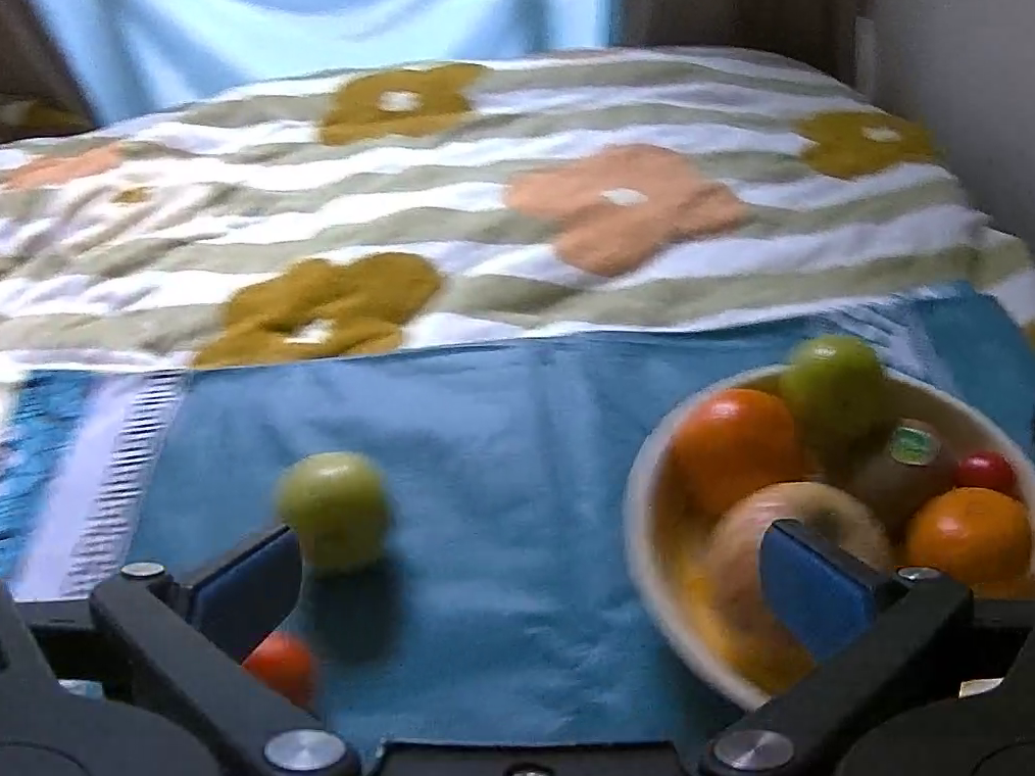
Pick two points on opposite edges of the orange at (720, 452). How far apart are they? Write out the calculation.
Physical size ≈ 5.5 cm
Edge pixels: (679, 472), (793, 419)
Size in pixels = √((793 - 679)² + (472 - 419)²) = 126 px
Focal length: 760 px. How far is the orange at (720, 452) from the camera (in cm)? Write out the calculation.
Distance = focal length × physical size / size in pixels = 760 × 5.5 / 126 = 33.2 cm
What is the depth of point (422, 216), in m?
0.91
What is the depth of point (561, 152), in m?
1.02
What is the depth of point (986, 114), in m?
1.01
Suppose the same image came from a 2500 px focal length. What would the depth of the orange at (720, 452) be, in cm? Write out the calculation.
Distance = focal length × physical size / size in pixels = 2500 × 5.5 / 126 = 109.1 cm
